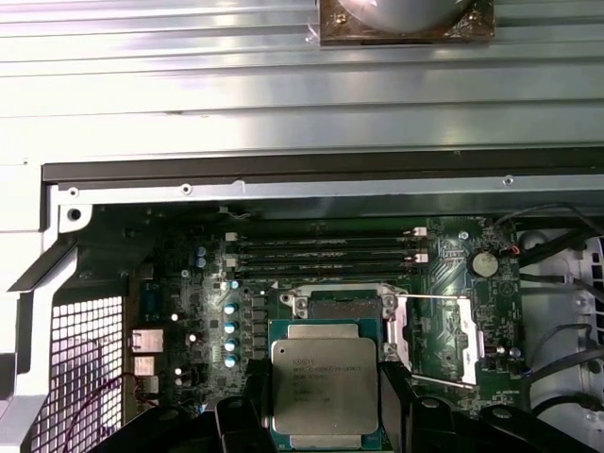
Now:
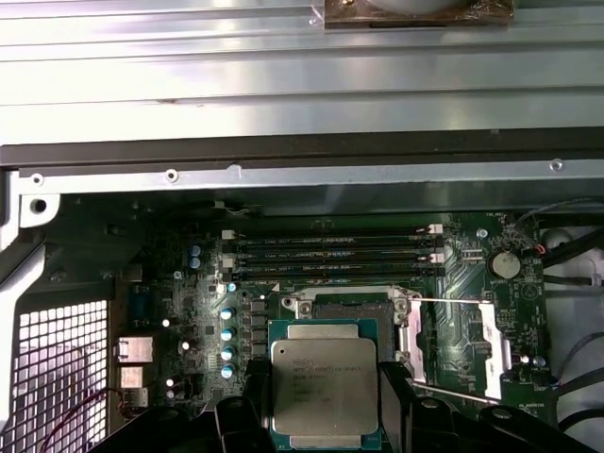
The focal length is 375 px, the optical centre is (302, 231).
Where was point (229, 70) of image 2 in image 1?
[232, 84]
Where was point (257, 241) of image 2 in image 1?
[257, 242]
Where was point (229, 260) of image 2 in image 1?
[232, 260]
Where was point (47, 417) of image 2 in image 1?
[74, 397]
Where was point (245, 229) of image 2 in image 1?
[247, 232]
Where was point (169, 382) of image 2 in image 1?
[177, 371]
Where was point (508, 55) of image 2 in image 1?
[489, 70]
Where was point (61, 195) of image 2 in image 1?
[93, 206]
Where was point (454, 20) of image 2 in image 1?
[439, 38]
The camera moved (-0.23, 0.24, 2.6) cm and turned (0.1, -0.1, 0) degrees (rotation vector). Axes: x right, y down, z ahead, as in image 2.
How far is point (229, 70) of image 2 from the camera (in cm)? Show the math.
In image 1: (232, 84)
Lens distortion: small
Without the rotation = (232, 84) rotated by (-0.1, 0.1, 0) degrees = (233, 85)
Shift in y = 85 - 70 = 15 px
Pixels from centre = 85 - 231 = -146 px
Depth = (focal length * move down - pixels from centre * move ahead) / shift = (375 * 0.24 - (-146) * 2.6) / 15 = (90 - (-379.6)) / 15 = 469.6 / 15 = 31.3 cm
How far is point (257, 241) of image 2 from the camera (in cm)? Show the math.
In image 1: (257, 242)
Lens distortion: small
Without the rotation = (257, 242) rotated by (-0.1, 0.1, 0) degrees = (258, 243)
Shift in y = 243 - 241 = 2 px, too small to triangulate
Depth by eye ≈ 28.1 cm
